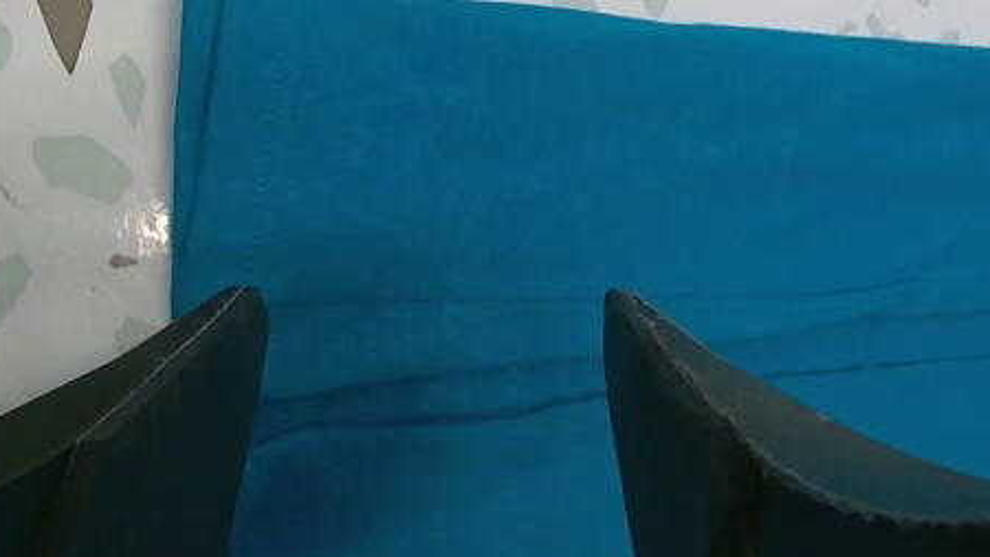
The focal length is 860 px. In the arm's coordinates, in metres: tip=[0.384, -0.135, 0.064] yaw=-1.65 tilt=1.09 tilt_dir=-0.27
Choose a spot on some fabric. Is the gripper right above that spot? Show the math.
Fabric: pixel (916, 234)
Where the gripper would land: (358, 318)
Gap right in the image ≈ 0.177 m
Gap up in the image ≈ 0.029 m
Image right, in the arm's axes = (cos(yaw), sin(yaw)) = (cos(-1.65), sin(-1.65)) = (-0.079, -0.997)
Image up, in the arm's axes = (-sin(yaw), cos(yaw)) = (0.997, -0.079)
Move = gap right · image right + gap up · image up = 0.177 · (-0.079, -0.997) + 0.029 · (0.997, -0.079) = (0.015, -0.179) m
Goal = tip + move = (0.384, -0.135) + (0.015, -0.179) = (0.399, -0.314) m
Distance to move = √(0.015² + (-0.179)²) = 0.180 m
Lined up (within 0.02 m)? 0.180 ≥ 0.02, so no
